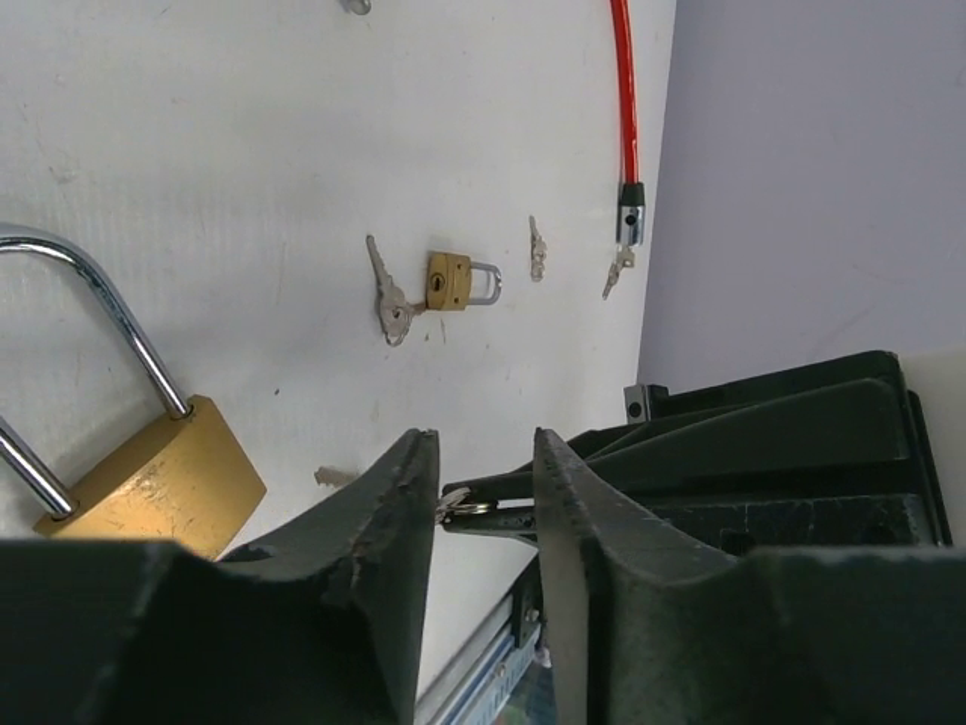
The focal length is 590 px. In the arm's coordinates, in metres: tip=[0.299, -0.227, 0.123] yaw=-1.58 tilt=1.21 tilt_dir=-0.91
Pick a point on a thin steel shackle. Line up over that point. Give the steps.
Thin steel shackle: pixel (27, 240)
Where the gripper would land: (199, 386)
Error right in the picture ≈ -0.044 m
Error up in the picture ≈ 0.049 m
Picture right, in the arm's axes = (cos(yaw), sin(yaw)) = (cos(-1.58), sin(-1.58)) = (-0.009, -1.000)
Picture up, in the arm's axes = (-sin(yaw), cos(yaw)) = (1.000, -0.009)
Move = error right × picture right + error up × picture up = -0.044 × (-0.009, -1.000) + 0.049 × (1.000, -0.009) = (0.049, 0.044) m
New position = tip + move = (0.299, -0.227) + (0.049, 0.044) = (0.348, -0.183) m
Distance to move = √(0.049² + 0.044²) = 0.066 m
Lined up before the move (within 0.02 m)? 0.066 ≥ 0.02, so no
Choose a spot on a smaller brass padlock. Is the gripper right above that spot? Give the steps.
Smaller brass padlock: pixel (450, 271)
Where the gripper would land: (199, 386)
Error right in the picture ≈ 0.142 m
Error up in the picture ≈ 0.026 m
Picture right, in the arm's axes = (cos(yaw), sin(yaw)) = (cos(-1.58), sin(-1.58)) = (-0.009, -1.000)
Picture up, in the arm's axes = (-sin(yaw), cos(yaw)) = (1.000, -0.009)
Move = error right × picture right + error up × picture up = 0.142 × (-0.009, -1.000) + 0.026 × (1.000, -0.009) = (0.025, -0.142) m
New position = tip + move = (0.299, -0.227) + (0.025, -0.142) = (0.324, -0.369) m
Distance to move = √(0.025² + (-0.142)²) = 0.144 m
Lined up (within 0.02 m)? 0.144 ≥ 0.02, so no
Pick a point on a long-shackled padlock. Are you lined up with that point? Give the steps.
Long-shackled padlock: pixel (183, 482)
Where the gripper would land: (199, 386)
Error right in the picture ≈ -0.020 m
Error up in the picture ≈ -0.023 m
Picture right, in the arm's axes = (cos(yaw), sin(yaw)) = (cos(-1.58), sin(-1.58)) = (-0.009, -1.000)
Picture up, in the arm's axes = (-sin(yaw), cos(yaw)) = (1.000, -0.009)
Move = error right × picture right + error up × picture up = -0.020 × (-0.009, -1.000) + (-0.023) × (1.000, -0.009) = (-0.023, 0.020) m
New position = tip + move = (0.299, -0.227) + (-0.023, 0.020) = (0.276, -0.207) m
Distance to move = √((-0.023)² + 0.020²) = 0.030 m
Lined up (within 0.02 m)? 0.030 ≥ 0.02, so no
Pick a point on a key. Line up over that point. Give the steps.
Key: pixel (397, 313)
Where the gripper would land: (199, 386)
Error right in the picture ≈ 0.108 m
Error up in the picture ≈ 0.009 m
Picture right, in the arm's axes = (cos(yaw), sin(yaw)) = (cos(-1.58), sin(-1.58)) = (-0.009, -1.000)
Picture up, in the arm's axes = (-sin(yaw), cos(yaw)) = (1.000, -0.009)
Move = error right × picture right + error up × picture up = 0.108 × (-0.009, -1.000) + 0.009 × (1.000, -0.009) = (0.008, -0.108) m
New position = tip + move = (0.299, -0.227) + (0.008, -0.108) = (0.307, -0.335) m
Distance to move = √(0.008² + (-0.108)²) = 0.108 m
Lined up before the move (within 0.02 m)? 0.108 ≥ 0.02, so no
